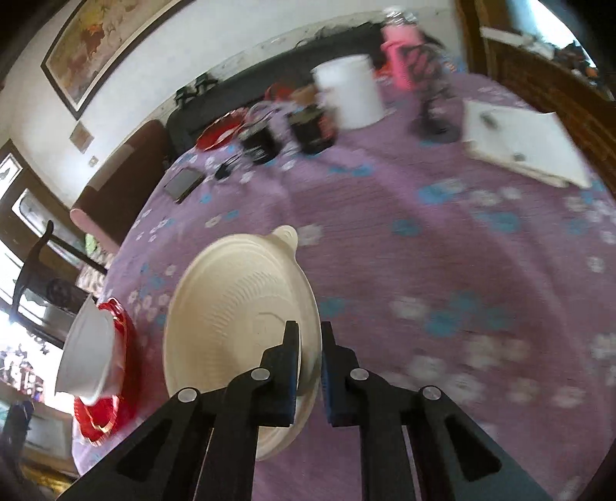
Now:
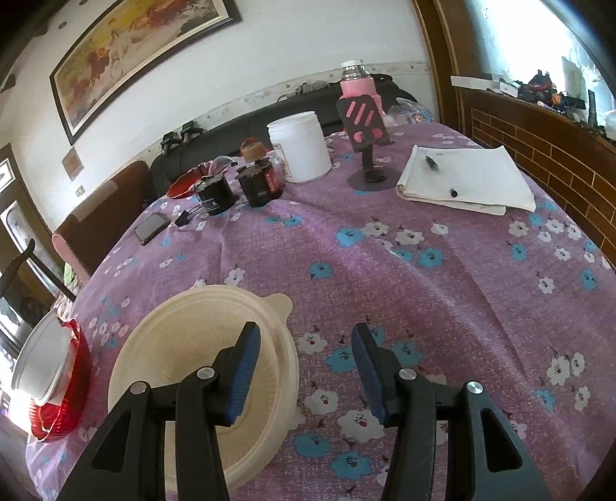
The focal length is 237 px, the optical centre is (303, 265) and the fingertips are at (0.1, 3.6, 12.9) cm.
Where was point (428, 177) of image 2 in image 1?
[490, 137]
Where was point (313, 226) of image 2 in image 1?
[387, 177]
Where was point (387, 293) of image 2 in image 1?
[476, 256]
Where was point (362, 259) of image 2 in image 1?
[447, 217]
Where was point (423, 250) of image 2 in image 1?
[498, 213]
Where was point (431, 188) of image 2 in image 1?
[495, 149]
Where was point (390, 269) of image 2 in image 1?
[474, 231]
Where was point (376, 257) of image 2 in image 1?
[460, 216]
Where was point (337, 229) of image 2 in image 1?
[414, 182]
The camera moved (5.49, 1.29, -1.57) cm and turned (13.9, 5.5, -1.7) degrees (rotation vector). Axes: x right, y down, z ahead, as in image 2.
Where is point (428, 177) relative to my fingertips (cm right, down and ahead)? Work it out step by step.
Same point in image 1: (490, 137)
Lens distortion: too large to triangulate
Estimated depth ≈ 26.5 cm
Right of the camera ≈ 16.4 cm
Down from the camera ≈ -11.6 cm
Offset = (right, down, depth) − fingertips = (16.4, -11.6, 26.5) − (0.1, 3.6, 12.9) = (16.3, -15.2, 13.6) cm
Between the fingers? no
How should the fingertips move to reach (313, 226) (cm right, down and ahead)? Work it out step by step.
Same point in image 1: (387, 177)
Lens distortion: too large to triangulate
Estimated depth ≈ 25.5 cm
Right of the camera = (x − centre x) × depth / focal length = (313 − 303) × 25.5 / 237 = 1.1 cm
Down from the camera = (y − centre y) × depth / focal length = (226 − 265) × 25.5 / 237 = -4.2 cm
Offset = (right, down, depth) − fingertips = (1.1, -4.2, 25.5) − (0.1, 3.6, 12.9) = (1.0, -7.8, 12.6) cm
Between the fingers? no
